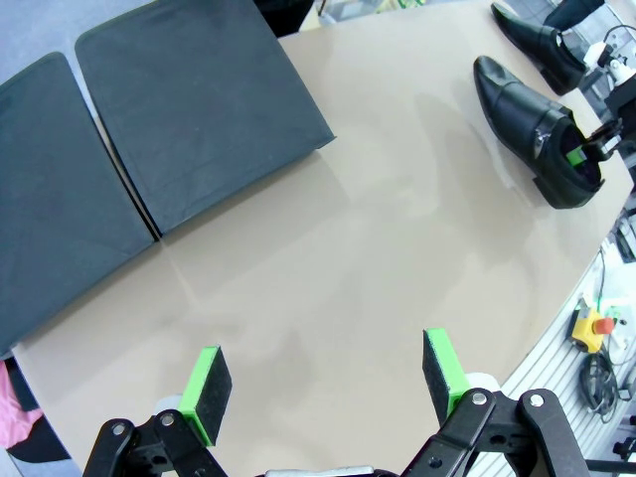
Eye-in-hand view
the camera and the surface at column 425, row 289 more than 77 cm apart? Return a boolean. false
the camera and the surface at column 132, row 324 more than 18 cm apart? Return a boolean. true
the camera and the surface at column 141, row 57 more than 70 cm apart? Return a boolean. false
